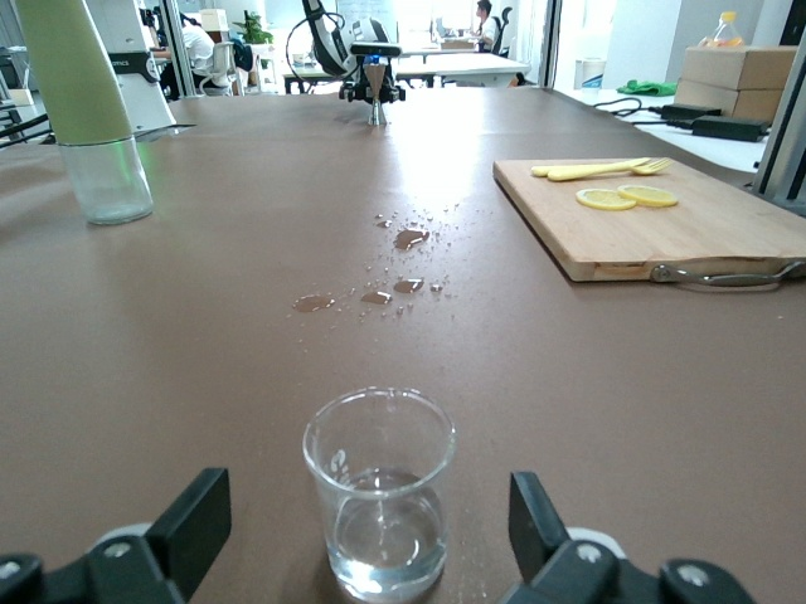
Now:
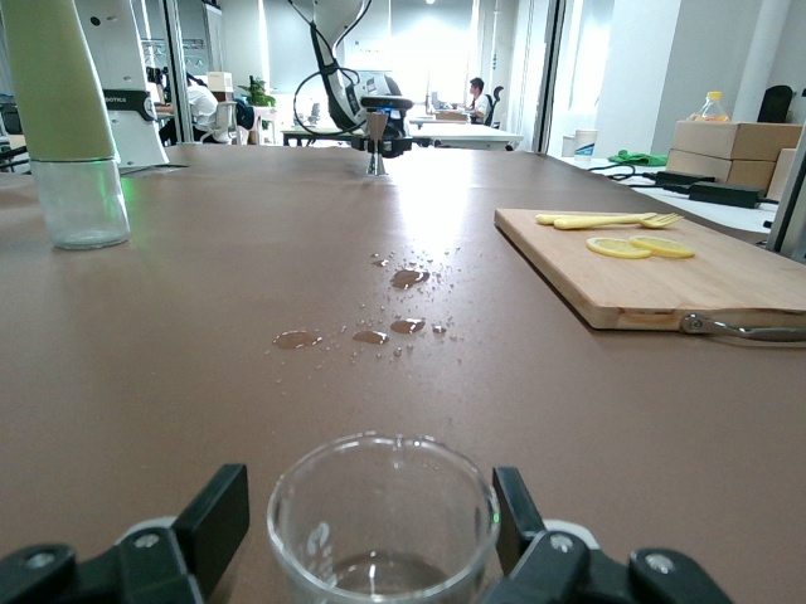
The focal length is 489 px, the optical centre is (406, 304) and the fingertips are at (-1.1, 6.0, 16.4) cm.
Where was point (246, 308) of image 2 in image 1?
[266, 276]
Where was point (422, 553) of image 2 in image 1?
[411, 469]
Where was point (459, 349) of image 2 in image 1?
[452, 305]
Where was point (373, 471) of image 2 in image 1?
[373, 414]
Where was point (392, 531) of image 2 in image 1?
[389, 455]
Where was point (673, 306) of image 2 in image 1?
[644, 258]
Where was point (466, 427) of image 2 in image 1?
[456, 374]
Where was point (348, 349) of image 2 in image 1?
[357, 309]
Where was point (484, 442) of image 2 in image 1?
[470, 387]
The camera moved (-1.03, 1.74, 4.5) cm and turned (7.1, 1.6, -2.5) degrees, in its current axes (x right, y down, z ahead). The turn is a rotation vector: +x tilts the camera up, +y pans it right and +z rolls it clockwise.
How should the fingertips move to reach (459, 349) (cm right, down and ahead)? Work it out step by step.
Match in image 1: (452, 305)
Lens distortion: small
Corrected for the turn = (452, 305) rotated by (-7.1, -1.6, 2.5) degrees = (437, 368)
Disparity in x = 437 − 459 = -22 px
Pixels from centre = 437 − 406 = 31 px
Depth = (focal length × move right − pixels from centre × move ahead) / disparity = (489 × (-1.03) − 31 × 4.5) / (-22) = (-503.67 − 139.5) / (-22) = -643.17 / (-22) = 29.2 cm
Right of the camera = (x − centre x) × depth / focal length = (459 − 406) × 29.2 / 489 = 3.2 cm
Down from the camera = (y − centre y) × depth / focal length = (349 − 304) × 29.2 / 489 = 2.7 cm
From the fingertips = (right, down, depth) − fingertips = (3.2, 2.7, 29.2) − (-1.1, 6.0, 16.4) = (4.3, -3.3, 12.8) cm
Would the fingertips close on that exact spot? no
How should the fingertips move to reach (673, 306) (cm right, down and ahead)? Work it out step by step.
Match in image 1: (644, 258)
Lens distortion: small
Corrected for the turn = (644, 258) rotated by (-7.1, -1.6, 2.5) degrees = (627, 329)
Disparity in x = 627 − 673 = -46 px
Pixels from centre = 627 − 406 = 221 px
Depth = (focal length × move right − pixels from centre × move ahead) / disparity = (489 × (-1.03) − 221 × 4.5) / (-46) = (-503.67 − 994.5) / (-46) = -1498.17 / (-46) = 32.6 cm
Right of the camera = (x − centre x) × depth / focal length = (673 − 406) × 32.6 / 489 = 17.8 cm
Down from the camera = (y − centre y) × depth / focal length = (306 − 304) × 32.6 / 489 = 0.1 cm
From the fingertips = (right, down, depth) − fingertips = (17.8, 0.1, 32.6) − (-1.1, 6.0, 16.4) = (18.9, -5.9, 16.2) cm
Would the fingertips close on that exact spot? no
